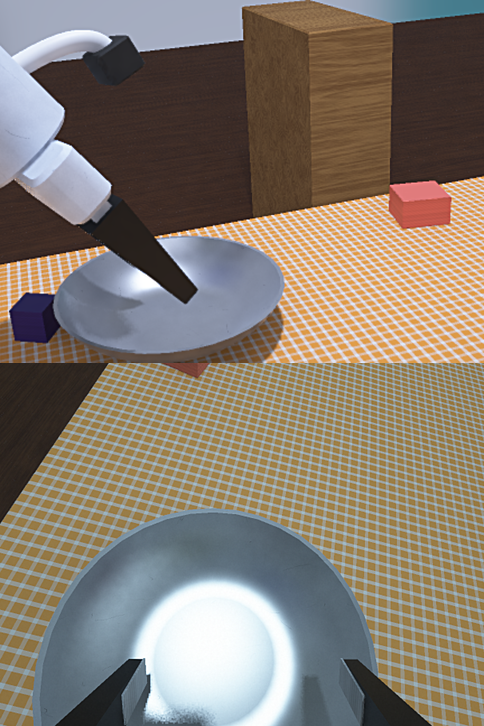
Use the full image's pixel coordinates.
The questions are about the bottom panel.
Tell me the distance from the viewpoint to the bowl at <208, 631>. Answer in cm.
18.0 centimeters

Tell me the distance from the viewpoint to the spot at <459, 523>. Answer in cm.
25.1 centimeters

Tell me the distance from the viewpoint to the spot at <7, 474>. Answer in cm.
91.7 centimeters

